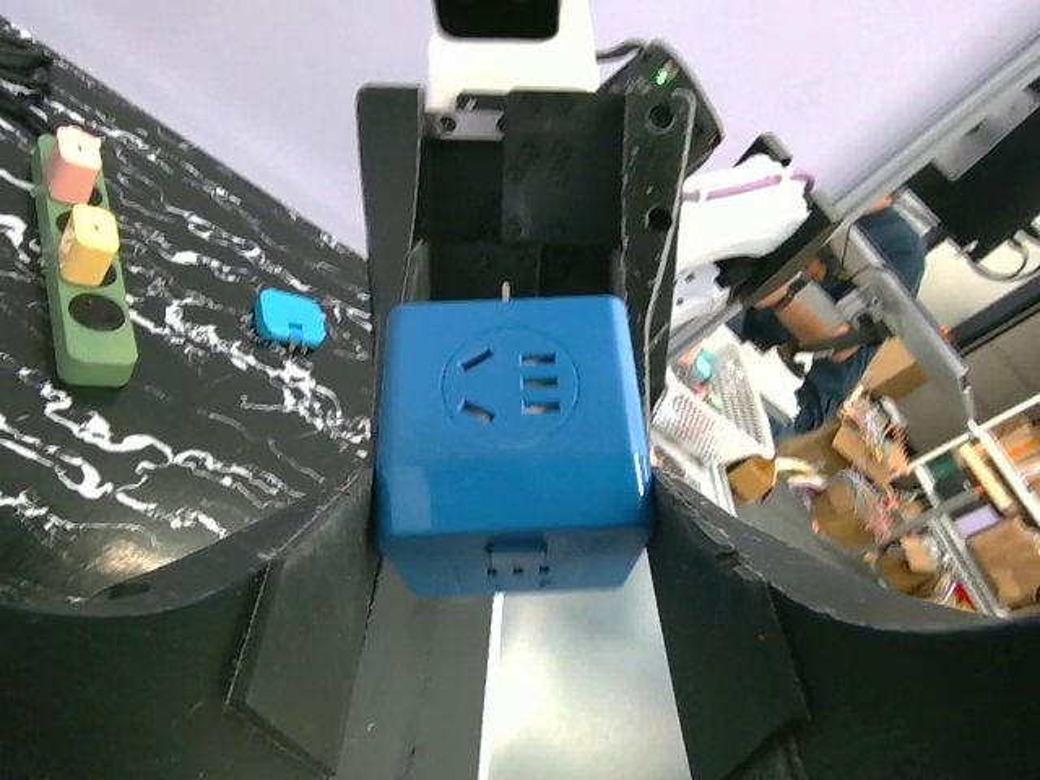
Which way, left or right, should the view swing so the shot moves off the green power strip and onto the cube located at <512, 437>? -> Right
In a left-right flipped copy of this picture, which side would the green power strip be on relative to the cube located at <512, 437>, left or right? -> Right
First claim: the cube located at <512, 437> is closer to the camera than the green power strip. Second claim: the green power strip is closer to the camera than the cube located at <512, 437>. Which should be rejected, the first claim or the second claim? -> The second claim
